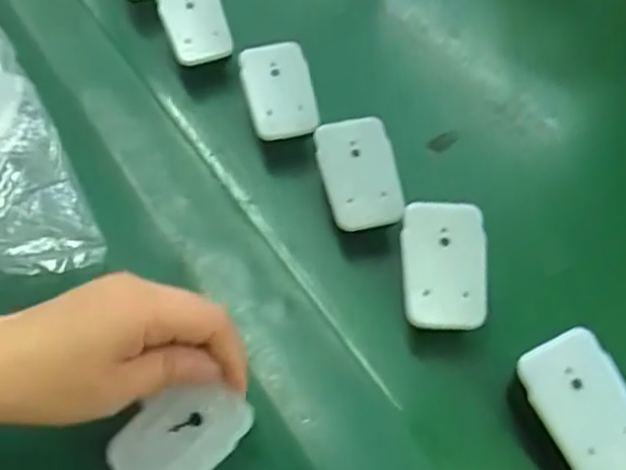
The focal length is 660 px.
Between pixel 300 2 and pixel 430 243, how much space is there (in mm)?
531

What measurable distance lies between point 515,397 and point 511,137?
19.3 centimetres

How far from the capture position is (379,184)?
15.00 inches

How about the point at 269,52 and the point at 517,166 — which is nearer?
the point at 269,52

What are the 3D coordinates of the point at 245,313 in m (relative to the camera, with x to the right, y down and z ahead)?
(-0.037, 0.043, 0.364)

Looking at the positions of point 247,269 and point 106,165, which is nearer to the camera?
point 247,269

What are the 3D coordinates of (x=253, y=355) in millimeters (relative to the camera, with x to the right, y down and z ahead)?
(-32, 65, 355)

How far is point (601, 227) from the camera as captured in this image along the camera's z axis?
532 millimetres

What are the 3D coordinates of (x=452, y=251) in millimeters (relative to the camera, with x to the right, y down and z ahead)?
(73, 9, 352)

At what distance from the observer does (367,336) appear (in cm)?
44.6

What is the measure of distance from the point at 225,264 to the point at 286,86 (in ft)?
0.38

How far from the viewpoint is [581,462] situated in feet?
0.99

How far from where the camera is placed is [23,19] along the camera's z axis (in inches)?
21.70

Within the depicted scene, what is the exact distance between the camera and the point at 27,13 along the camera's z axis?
1.808 ft

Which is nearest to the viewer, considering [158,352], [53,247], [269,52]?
[158,352]

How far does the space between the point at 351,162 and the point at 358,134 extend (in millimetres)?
17

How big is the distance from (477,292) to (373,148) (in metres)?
0.10

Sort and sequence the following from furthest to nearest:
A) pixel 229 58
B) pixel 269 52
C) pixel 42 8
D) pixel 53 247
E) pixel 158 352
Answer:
pixel 42 8 > pixel 229 58 > pixel 269 52 > pixel 53 247 > pixel 158 352

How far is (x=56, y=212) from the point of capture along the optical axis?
0.37 metres

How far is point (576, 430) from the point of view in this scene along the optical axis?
304mm

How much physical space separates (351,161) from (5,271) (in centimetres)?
20.3

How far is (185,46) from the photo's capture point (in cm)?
45.1
